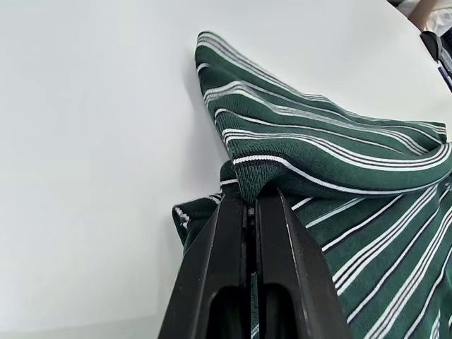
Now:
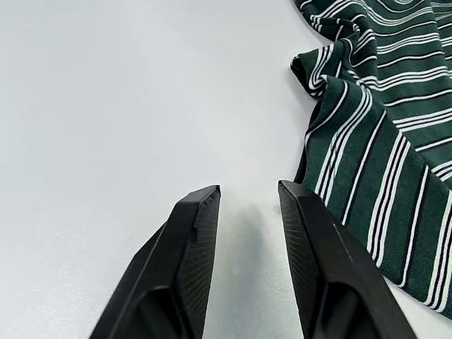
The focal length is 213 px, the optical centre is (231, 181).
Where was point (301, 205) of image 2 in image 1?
on the gripper
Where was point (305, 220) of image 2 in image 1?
on the gripper
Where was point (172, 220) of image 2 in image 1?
on the gripper
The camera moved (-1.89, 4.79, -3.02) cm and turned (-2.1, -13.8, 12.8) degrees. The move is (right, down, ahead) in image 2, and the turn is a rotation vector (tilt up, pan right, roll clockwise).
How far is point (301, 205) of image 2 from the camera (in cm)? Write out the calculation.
Same point in image 1: it moves with the camera, so can't triangulate
Depth by eye ≈ 6.9 cm
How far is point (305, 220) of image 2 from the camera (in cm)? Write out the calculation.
Same point in image 1: it moves with the camera, so can't triangulate
Depth by eye ≈ 6.4 cm
